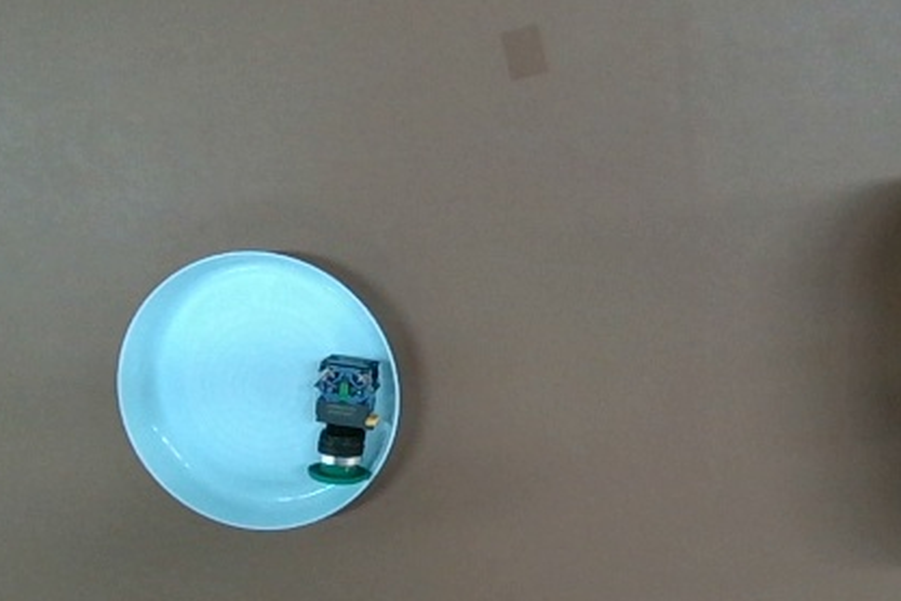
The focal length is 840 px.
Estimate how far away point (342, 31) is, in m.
0.518
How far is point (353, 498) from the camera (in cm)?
54.3
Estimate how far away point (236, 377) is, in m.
0.552
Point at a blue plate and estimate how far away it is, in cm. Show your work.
Pixel: (225, 349)
Edge pixels: (117, 390), (396, 390)
Apparent span = 396 - 117 = 279 px
Physical span ~ 18.3 cm
Depth = focal length * physical span / apparent span = 840 * 18.3 / 279 = 55.1 cm
